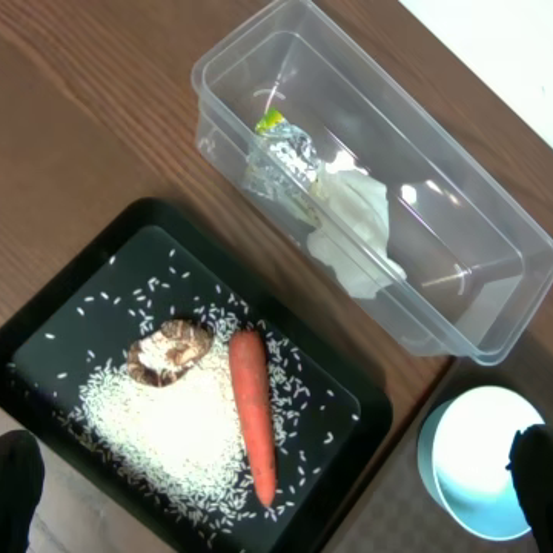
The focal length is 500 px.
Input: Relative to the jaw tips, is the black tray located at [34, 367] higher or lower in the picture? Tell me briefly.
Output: In the picture, the black tray located at [34, 367] appears higher than the jaw tips.
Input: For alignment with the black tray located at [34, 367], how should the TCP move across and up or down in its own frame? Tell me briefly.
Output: Move the gripper 18 cm left and 15 cm down.
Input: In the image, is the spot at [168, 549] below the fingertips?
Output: Yes.
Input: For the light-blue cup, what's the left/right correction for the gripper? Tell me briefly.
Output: Best guess: 17 cm right.
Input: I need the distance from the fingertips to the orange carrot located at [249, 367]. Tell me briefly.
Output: About 30 cm from the orange carrot.
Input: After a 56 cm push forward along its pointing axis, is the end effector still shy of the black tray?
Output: No
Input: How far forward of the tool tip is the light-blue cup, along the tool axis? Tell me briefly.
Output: 28 cm forward.
